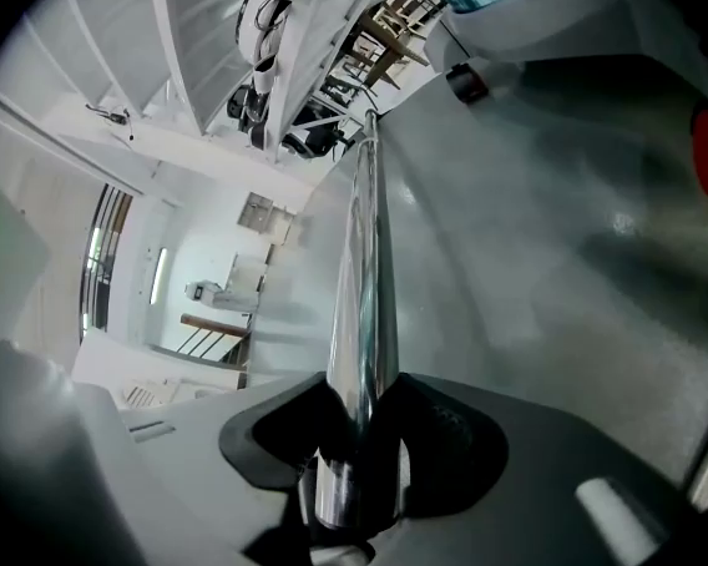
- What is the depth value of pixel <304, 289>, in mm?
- Around 565 mm.
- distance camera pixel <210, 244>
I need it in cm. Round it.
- Looks like 359 cm.
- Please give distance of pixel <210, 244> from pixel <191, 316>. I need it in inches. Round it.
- The distance is about 66 in.
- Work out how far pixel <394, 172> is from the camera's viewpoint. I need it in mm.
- About 282 mm.
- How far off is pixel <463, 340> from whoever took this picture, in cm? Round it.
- Roughly 13 cm from the viewpoint.
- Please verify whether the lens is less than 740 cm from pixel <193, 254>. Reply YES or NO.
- YES
